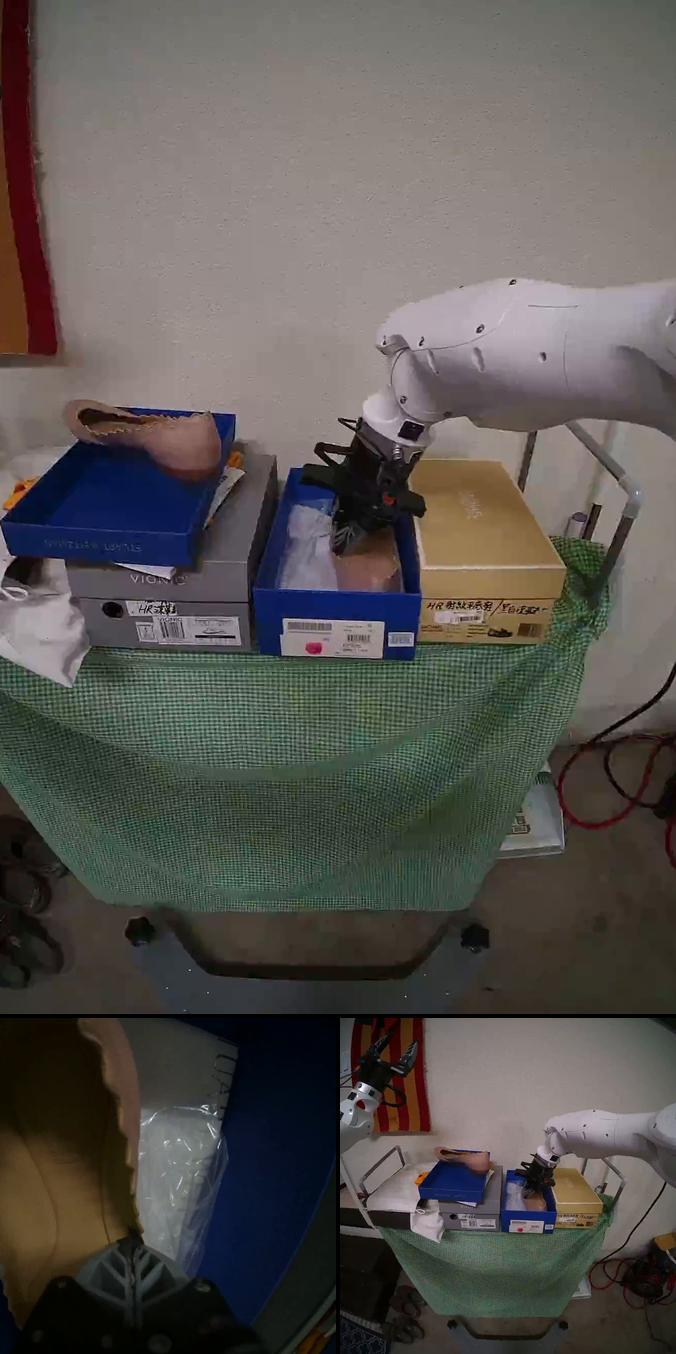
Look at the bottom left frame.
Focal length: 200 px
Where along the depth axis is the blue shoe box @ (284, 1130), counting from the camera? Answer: Approximately 0.099 meters.
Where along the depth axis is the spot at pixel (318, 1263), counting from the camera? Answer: Approximately 0.107 meters.
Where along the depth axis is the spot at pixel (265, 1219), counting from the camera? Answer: Approximately 0.111 meters.
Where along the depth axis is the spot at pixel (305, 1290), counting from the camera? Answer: Approximately 0.112 meters.
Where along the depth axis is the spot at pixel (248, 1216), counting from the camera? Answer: Approximately 0.119 meters.
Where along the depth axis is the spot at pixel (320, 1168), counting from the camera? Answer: Approximately 0.086 meters.
